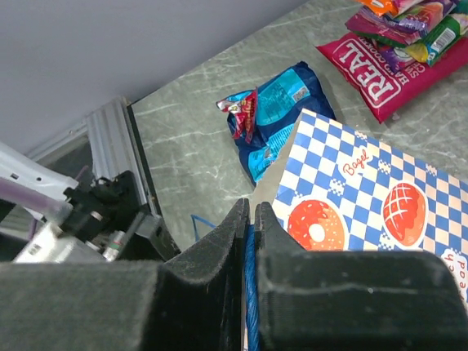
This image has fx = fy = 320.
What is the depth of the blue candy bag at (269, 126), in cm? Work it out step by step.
Real size ≈ 16.8 cm
Endpoints: (235, 143), (326, 99)
Size in the image = sqrt((326 - 235)^2 + (143 - 99)^2) = 101 px
Distance = focal length * real size / size in the image = 320 * 16.8 / 101 = 53.2 cm
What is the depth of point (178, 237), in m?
0.55
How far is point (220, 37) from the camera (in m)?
0.69
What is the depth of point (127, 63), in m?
0.65
